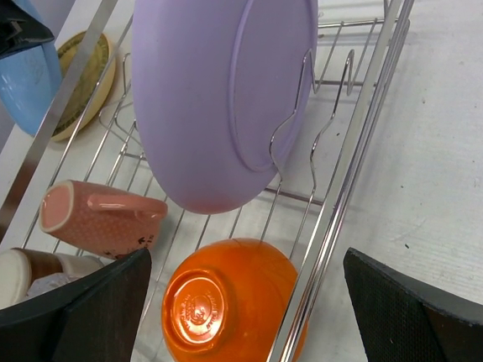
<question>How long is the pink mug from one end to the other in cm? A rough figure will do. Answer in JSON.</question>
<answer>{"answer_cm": 10}</answer>
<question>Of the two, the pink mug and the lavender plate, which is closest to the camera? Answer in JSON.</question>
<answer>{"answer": "lavender plate"}</answer>
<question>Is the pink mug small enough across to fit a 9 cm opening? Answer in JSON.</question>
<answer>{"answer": true}</answer>
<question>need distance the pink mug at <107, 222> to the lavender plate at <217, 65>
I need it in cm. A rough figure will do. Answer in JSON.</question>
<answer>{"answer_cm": 18}</answer>
